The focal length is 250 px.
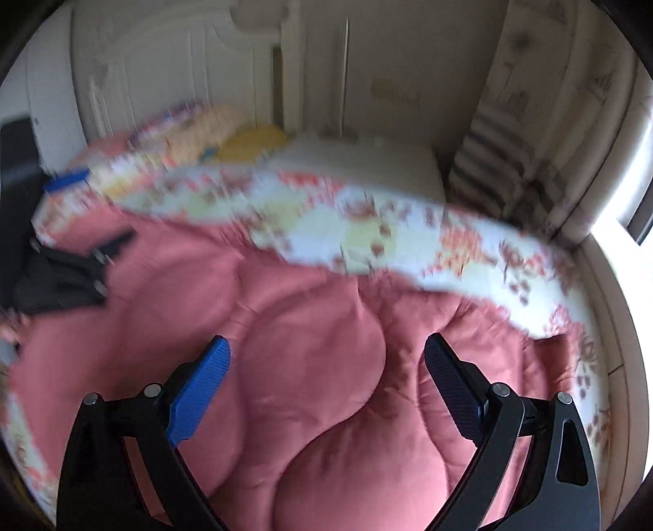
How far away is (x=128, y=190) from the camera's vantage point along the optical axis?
343 millimetres

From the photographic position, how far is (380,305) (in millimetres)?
208

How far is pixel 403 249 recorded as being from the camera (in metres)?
0.280

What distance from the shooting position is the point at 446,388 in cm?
8.9

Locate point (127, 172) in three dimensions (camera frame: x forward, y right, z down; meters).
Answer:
(0.352, -0.396, -0.191)

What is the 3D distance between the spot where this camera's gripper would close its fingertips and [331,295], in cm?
8.4

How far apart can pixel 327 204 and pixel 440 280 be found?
0.173m

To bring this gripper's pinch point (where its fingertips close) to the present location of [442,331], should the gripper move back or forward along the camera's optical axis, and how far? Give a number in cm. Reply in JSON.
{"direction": "forward", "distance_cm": 6.1}

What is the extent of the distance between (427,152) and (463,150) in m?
0.219

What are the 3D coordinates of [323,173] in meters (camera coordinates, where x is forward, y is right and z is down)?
(0.681, -0.012, -0.272)

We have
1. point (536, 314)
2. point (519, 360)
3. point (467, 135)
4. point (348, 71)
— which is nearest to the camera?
point (519, 360)

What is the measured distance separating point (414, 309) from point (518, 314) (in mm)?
151

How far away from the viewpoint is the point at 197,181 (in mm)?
361

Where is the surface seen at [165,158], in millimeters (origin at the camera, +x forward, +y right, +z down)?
(403, -335, -227)

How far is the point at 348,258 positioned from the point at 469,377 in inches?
7.90

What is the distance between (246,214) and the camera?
0.308 meters

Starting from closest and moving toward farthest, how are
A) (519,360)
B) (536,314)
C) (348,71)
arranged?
(519,360)
(536,314)
(348,71)

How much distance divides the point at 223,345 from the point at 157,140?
0.927 m

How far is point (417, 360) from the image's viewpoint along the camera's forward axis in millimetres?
173

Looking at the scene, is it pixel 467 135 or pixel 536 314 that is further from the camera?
pixel 467 135

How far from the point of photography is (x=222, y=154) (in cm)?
77.5

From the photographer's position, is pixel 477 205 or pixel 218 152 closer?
pixel 477 205

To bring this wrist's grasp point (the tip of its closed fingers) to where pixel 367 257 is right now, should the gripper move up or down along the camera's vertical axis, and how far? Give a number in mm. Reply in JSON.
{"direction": "up", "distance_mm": 50}

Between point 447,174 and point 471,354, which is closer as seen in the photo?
point 471,354

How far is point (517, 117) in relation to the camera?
0.438 m

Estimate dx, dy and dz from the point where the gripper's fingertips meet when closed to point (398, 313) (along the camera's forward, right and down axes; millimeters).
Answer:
(72, 57, 0)

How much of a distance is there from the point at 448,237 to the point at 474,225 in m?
0.067
